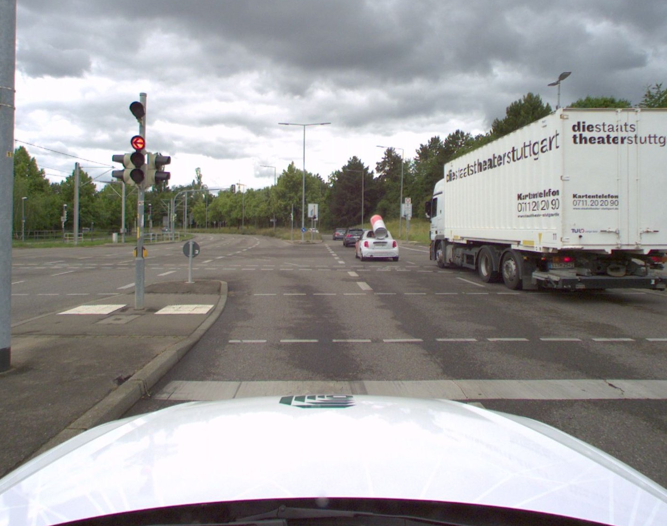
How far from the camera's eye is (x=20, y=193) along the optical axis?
159ft

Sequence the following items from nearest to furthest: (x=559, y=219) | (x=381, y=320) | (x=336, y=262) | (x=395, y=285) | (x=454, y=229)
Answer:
1. (x=381, y=320)
2. (x=559, y=219)
3. (x=395, y=285)
4. (x=454, y=229)
5. (x=336, y=262)

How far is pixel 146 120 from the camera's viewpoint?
7.81m

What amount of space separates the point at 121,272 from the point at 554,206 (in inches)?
524

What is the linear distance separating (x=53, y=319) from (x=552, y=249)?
8.98 metres

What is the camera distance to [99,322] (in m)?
7.01

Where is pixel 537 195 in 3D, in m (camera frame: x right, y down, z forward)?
(4.17, -1.40, 9.45)

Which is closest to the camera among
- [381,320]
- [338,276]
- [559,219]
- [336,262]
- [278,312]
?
[381,320]

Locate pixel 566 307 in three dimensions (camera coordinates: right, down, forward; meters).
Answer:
(4.25, 0.78, 8.62)

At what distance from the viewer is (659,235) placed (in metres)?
8.37

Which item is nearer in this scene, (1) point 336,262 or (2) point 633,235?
(2) point 633,235

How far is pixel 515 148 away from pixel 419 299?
421cm

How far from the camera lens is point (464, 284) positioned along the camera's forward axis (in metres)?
11.9

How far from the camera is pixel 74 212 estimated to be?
216 feet

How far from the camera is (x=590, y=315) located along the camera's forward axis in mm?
7852

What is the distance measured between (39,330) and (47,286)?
6384 mm

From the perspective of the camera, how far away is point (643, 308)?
856cm

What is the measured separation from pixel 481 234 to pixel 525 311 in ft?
15.5

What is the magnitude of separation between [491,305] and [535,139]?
3617mm

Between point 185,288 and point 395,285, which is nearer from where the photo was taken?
point 185,288

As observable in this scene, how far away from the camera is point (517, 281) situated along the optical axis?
10.9 metres

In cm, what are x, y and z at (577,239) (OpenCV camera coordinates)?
(431, -45, 825)

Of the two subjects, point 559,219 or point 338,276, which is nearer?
point 559,219
